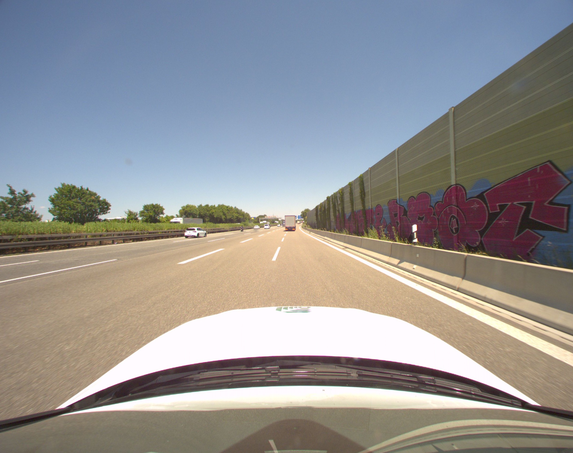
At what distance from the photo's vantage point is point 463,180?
7252 millimetres

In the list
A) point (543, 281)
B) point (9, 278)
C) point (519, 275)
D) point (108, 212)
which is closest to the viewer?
point (543, 281)

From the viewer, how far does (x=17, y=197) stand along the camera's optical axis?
3171 centimetres

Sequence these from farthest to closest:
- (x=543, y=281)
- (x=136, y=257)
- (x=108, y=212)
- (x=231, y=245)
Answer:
(x=108, y=212) > (x=231, y=245) > (x=136, y=257) > (x=543, y=281)

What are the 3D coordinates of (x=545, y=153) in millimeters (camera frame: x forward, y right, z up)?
(4948, 5891, 1630)

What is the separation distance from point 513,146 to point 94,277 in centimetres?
1271

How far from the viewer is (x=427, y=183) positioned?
9.07m

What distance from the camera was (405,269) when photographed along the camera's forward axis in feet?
23.2

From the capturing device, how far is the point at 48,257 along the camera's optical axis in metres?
11.8

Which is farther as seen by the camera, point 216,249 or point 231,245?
point 231,245

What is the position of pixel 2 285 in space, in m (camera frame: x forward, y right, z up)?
(6.05, -8.11, -1.68)

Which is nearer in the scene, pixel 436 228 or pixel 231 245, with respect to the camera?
pixel 436 228

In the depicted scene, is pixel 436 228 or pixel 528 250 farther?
pixel 436 228

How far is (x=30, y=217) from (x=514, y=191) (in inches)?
2110

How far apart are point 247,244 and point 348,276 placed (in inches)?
543

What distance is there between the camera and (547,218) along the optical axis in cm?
494

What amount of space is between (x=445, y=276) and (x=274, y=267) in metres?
5.24

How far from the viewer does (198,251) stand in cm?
1392

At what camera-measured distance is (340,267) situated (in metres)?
7.80

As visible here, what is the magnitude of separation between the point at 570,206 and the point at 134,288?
1016 centimetres

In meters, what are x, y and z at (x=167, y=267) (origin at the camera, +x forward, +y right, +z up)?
(8.35, -4.81, -1.63)

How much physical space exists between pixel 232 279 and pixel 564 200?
317 inches

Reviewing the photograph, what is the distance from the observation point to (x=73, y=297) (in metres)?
4.91
